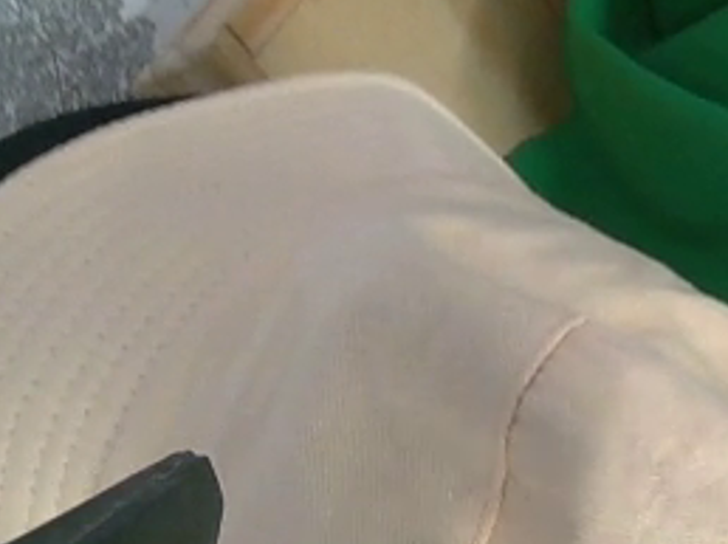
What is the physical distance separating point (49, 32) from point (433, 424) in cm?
27.6

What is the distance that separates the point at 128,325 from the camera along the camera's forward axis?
9.34 inches

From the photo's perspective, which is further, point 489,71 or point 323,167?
point 489,71

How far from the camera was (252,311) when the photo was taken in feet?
0.745

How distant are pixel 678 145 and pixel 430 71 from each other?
12.9 cm

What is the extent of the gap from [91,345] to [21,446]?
0.080ft

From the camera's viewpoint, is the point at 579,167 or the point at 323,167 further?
the point at 579,167

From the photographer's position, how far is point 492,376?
181mm

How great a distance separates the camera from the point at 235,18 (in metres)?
0.393

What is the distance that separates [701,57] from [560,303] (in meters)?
0.298

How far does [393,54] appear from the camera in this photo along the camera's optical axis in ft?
1.658

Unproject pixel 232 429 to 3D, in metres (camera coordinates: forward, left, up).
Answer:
(0.207, 0.024, -0.029)

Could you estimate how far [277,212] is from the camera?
0.825 ft

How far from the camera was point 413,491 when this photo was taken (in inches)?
6.96

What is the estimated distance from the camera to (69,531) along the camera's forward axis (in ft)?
0.385

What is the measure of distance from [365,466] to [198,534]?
1.72 inches

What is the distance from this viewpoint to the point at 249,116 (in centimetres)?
27.9

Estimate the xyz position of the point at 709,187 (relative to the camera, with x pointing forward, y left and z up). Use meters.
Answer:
(0.444, -0.144, 0.035)

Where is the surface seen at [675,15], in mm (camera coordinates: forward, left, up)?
(501, -145, 119)

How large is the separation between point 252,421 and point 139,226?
6.8 centimetres
